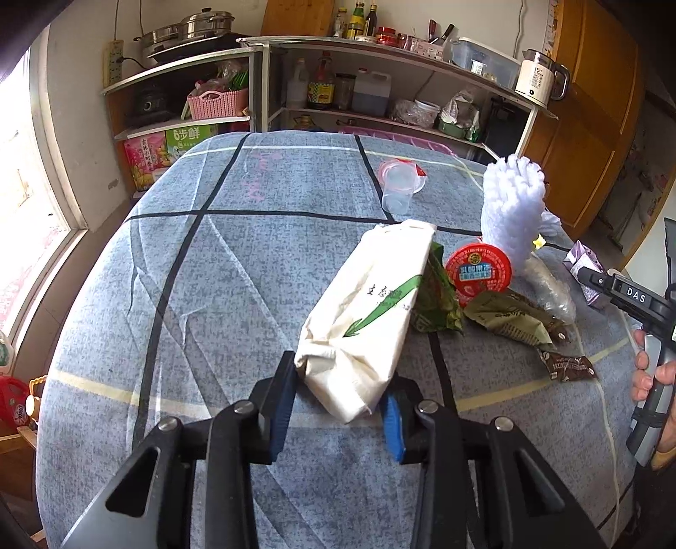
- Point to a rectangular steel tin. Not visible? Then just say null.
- null
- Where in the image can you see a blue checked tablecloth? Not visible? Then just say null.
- column 219, row 270
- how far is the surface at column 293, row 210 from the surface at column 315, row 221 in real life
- approximately 0.9 inches
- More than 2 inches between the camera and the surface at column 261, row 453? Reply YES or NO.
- YES
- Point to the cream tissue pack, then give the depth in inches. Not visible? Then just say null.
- column 367, row 312, 4.0 inches
